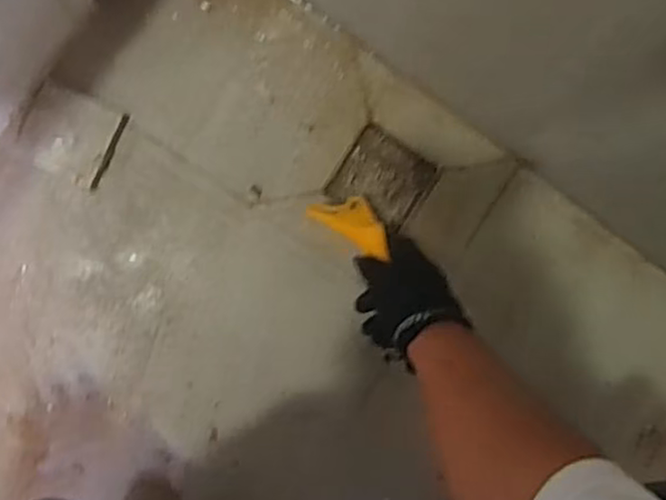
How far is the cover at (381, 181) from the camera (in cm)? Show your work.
Edge pixels: (349, 149), (424, 199)
Actual span ≈ 10.0 cm
Span in pixels = √((424 − 349)² + (199 − 149)²) = 90 px
Focal length ≈ 680 px
Distance from the camera = focal length × actual span / span in pixels = 680 × 10.0 / 90 = 75.6 cm
